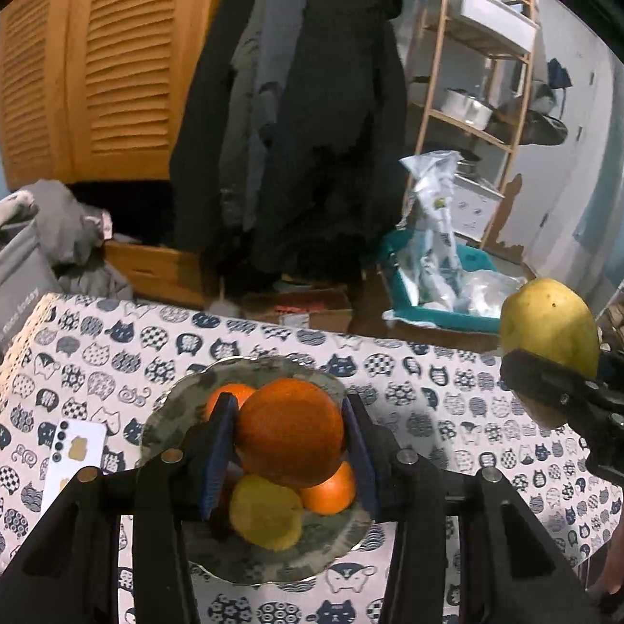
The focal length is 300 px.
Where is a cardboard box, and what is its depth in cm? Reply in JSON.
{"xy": [325, 310], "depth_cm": 77.2}
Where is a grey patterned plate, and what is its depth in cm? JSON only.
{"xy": [232, 559], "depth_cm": 21.8}
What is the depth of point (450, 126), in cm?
72.5
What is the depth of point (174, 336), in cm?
37.7
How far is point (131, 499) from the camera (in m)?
0.07
